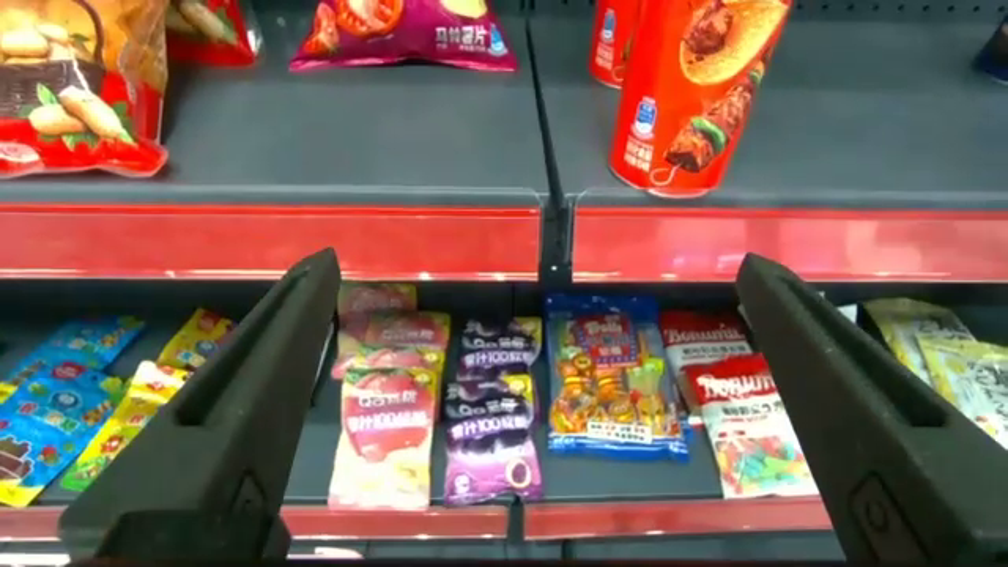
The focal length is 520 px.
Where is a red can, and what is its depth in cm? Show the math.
Location: (684, 87)
Opposite edges: (625, 70), (750, 105)
Span in pixels = sqrt((750 - 625)**2 + (105 - 70)**2) = 130 px
Real span ~ 6.1 cm
Distance = focal length * real span / span in pixels = 520 * 6.1 / 130 = 24.4 cm
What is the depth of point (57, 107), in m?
0.27
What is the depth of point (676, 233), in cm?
27.4
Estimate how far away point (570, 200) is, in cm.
27.3
